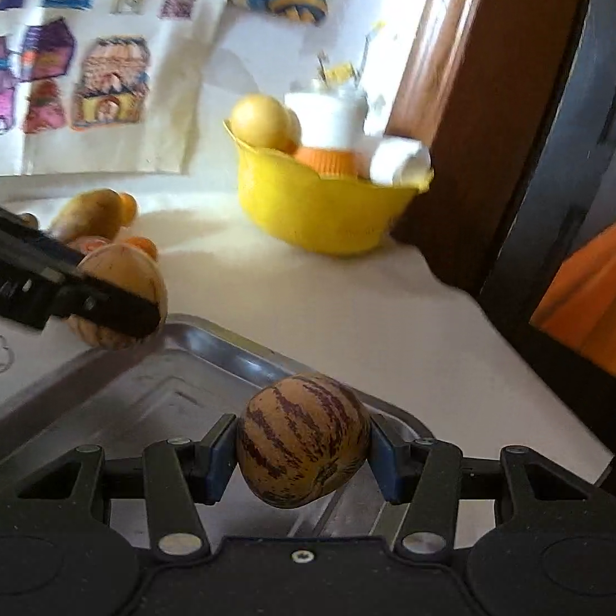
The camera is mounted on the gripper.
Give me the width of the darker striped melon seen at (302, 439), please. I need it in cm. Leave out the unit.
4.4
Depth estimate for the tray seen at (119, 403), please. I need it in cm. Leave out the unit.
21.2
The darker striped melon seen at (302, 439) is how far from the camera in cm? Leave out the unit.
11.8
